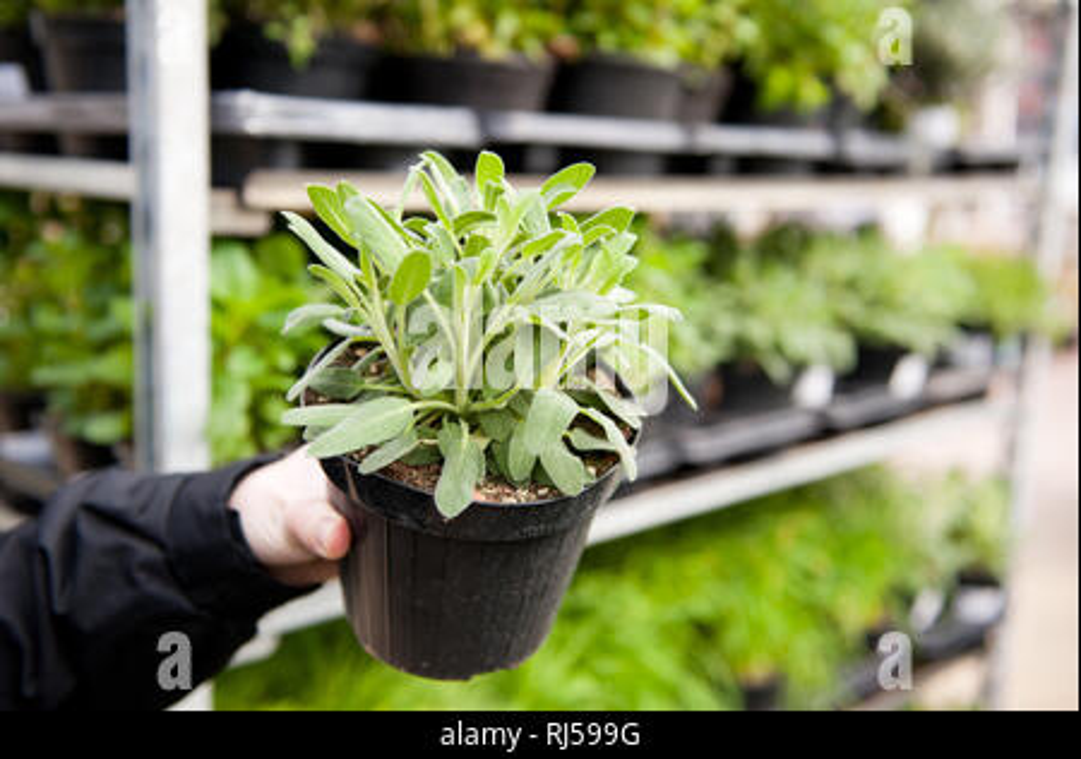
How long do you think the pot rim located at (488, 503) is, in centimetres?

Approx. 13.7 centimetres.

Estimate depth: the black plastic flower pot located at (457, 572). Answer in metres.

Approx. 0.686 metres.

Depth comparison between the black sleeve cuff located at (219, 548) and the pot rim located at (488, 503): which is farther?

The black sleeve cuff.

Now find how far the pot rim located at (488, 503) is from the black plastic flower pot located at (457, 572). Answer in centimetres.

Approx. 5.2 centimetres.

